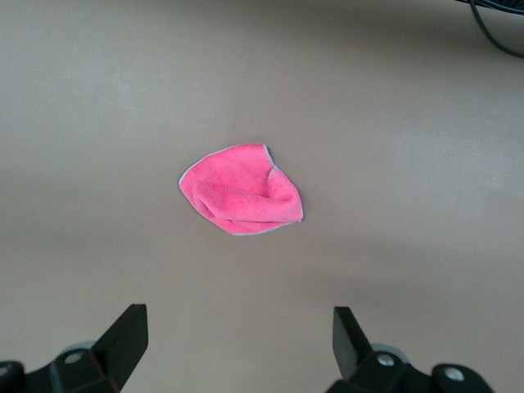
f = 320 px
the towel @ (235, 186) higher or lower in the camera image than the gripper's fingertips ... Higher
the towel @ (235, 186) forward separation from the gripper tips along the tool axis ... 0.40 meters
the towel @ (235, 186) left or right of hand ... Left
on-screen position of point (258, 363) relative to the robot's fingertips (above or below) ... Below
